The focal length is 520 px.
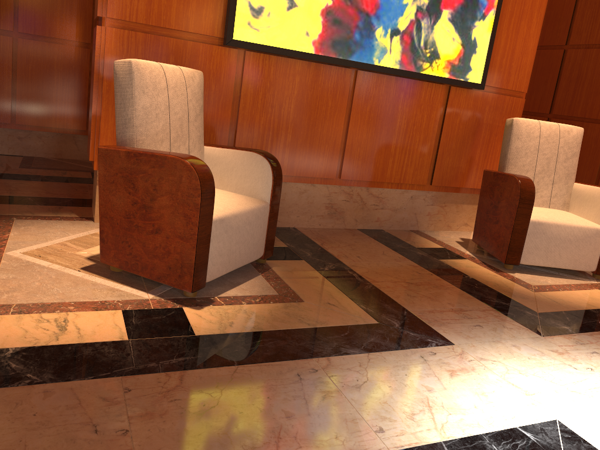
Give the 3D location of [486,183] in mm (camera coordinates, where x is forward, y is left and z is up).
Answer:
(3669, -1319, 145)

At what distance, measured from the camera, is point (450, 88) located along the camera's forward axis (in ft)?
12.7

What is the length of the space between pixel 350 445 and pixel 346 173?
2409mm

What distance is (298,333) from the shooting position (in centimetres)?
204

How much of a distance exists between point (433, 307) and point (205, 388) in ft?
4.31

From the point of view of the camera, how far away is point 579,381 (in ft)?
6.48

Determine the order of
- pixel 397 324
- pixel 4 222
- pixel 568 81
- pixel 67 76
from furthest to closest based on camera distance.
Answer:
pixel 568 81
pixel 67 76
pixel 4 222
pixel 397 324

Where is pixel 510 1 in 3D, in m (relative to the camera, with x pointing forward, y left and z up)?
(3.86, -1.56, 1.51)

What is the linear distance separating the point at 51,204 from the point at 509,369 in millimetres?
2825

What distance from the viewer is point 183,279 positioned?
2.17 m

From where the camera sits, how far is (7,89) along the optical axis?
4596 millimetres

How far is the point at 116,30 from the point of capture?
2850mm

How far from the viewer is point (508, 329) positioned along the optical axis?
93.9 inches

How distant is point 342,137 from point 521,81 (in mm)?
1609

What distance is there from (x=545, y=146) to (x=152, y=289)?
2827 mm

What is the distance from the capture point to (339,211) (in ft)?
12.3

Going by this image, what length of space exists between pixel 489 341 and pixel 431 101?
6.81 feet

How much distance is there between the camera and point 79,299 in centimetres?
206

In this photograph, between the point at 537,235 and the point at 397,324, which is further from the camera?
the point at 537,235

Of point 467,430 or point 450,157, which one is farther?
point 450,157

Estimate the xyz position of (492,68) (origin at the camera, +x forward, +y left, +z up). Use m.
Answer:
(3.94, -1.46, 1.03)

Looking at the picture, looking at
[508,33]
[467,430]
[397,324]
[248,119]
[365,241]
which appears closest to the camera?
[467,430]

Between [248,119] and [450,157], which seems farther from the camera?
[450,157]
